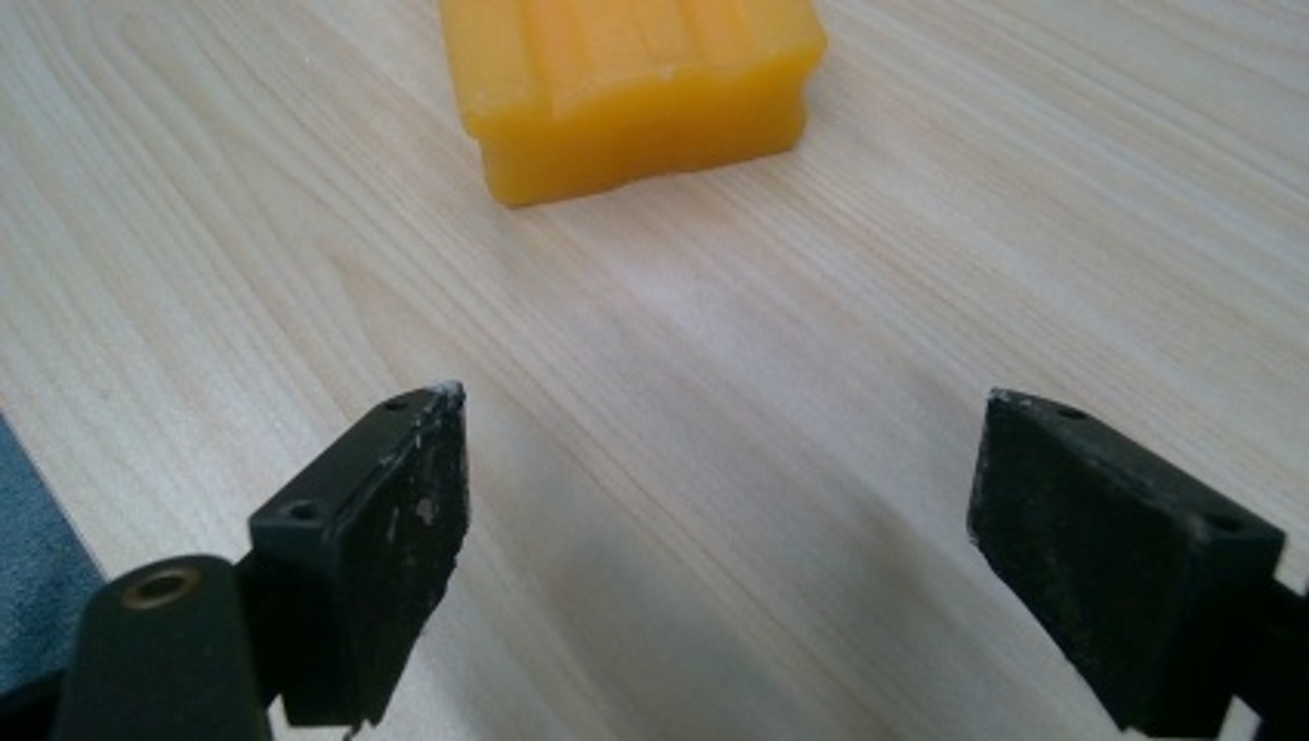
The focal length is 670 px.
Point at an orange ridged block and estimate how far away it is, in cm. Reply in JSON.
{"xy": [615, 91], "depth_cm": 12.9}
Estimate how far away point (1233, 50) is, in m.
0.164
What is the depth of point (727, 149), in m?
0.150
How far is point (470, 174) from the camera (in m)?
0.155
